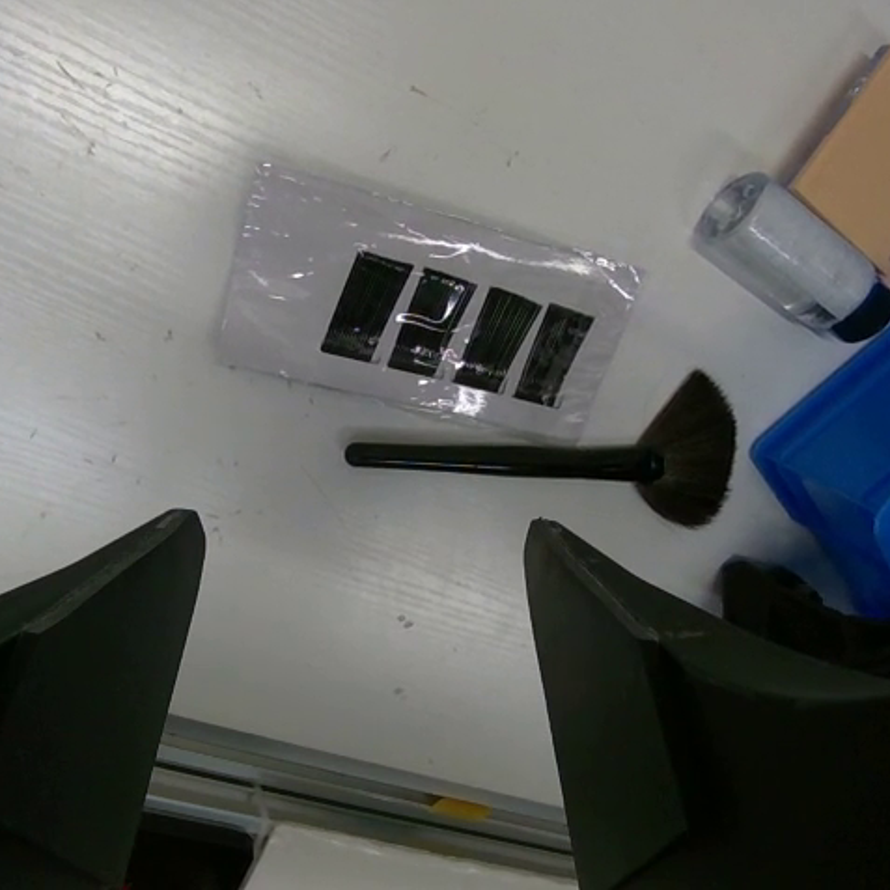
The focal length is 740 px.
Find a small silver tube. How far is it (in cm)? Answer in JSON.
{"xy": [790, 256], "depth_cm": 29.5}
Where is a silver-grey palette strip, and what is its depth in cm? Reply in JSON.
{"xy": [426, 331], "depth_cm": 30.9}
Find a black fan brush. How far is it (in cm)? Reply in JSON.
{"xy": [575, 459], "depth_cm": 33.7}
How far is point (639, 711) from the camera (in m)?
0.082
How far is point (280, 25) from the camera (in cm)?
26.3
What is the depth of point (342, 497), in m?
0.328
